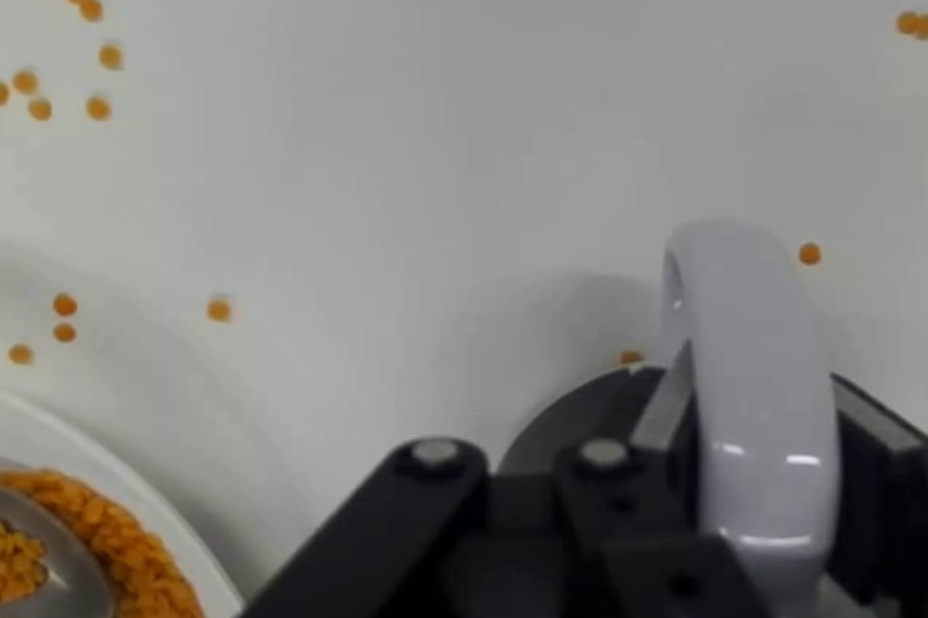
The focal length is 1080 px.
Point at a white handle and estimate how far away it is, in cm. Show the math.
Pixel: (740, 318)
Endpoints: (699, 434), (833, 397)
Size in pixels = √((833 − 699)² + (434 − 397)²) = 139 px
True size ≈ 1.8 cm
Depth = focal length × true size / size in pixels = 1080 × 1.8 / 139 = 14.0 cm
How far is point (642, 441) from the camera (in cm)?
12.7
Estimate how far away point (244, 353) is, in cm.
22.4
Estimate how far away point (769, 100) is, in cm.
20.4
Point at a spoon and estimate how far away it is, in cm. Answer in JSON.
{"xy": [65, 610], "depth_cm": 23.2}
